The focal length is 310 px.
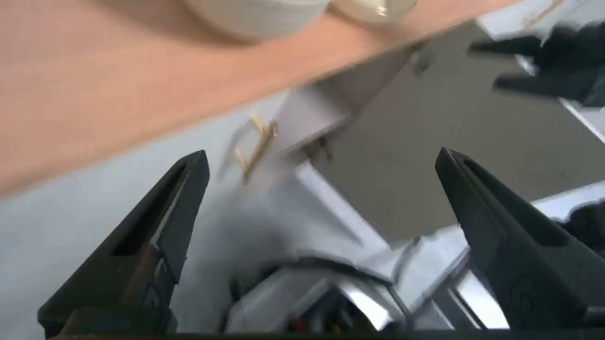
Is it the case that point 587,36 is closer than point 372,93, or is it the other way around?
point 587,36

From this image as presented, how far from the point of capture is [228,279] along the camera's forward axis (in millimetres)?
891

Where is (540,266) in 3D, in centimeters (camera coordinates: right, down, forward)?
(5.8, 2.3, 7.4)

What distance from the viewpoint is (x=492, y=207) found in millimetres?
94

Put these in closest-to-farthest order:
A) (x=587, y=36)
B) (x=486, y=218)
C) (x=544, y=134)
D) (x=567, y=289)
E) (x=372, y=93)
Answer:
(x=567, y=289) < (x=486, y=218) < (x=587, y=36) < (x=544, y=134) < (x=372, y=93)

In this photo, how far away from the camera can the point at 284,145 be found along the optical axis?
23.53 inches

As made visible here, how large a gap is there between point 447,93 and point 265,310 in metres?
0.592

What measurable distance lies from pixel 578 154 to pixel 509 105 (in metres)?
0.133

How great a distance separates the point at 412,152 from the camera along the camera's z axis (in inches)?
29.01

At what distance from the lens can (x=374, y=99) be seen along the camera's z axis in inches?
29.12

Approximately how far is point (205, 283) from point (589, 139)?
899 millimetres

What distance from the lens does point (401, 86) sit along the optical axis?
68.1 cm

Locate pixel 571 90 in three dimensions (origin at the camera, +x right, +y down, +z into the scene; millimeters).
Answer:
(266, -83, 300)

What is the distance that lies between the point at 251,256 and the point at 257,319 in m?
0.300

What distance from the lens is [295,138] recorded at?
615 millimetres

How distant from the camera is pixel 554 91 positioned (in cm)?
30.9

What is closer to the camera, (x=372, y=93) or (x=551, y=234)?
(x=551, y=234)

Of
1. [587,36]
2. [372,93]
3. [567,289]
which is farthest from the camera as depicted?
[372,93]

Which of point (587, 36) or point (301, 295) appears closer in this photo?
point (587, 36)

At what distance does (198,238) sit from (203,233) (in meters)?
0.021

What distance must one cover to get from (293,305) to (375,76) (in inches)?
21.80

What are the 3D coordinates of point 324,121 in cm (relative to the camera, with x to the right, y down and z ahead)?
(4.7, -11.4, 66.0)

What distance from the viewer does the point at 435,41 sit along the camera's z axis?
57.5cm
